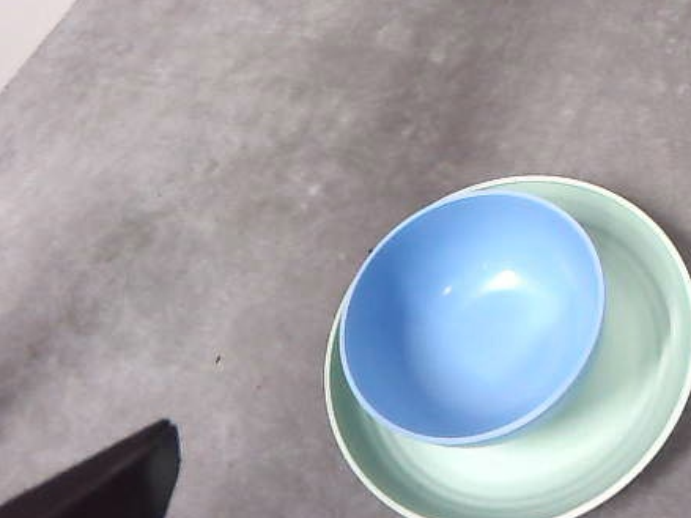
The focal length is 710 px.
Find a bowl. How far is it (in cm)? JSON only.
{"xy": [472, 314], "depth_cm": 40.6}
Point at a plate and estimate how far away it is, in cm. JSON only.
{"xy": [647, 351], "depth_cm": 35.8}
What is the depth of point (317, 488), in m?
0.392
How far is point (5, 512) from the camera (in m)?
0.090
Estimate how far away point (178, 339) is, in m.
0.486
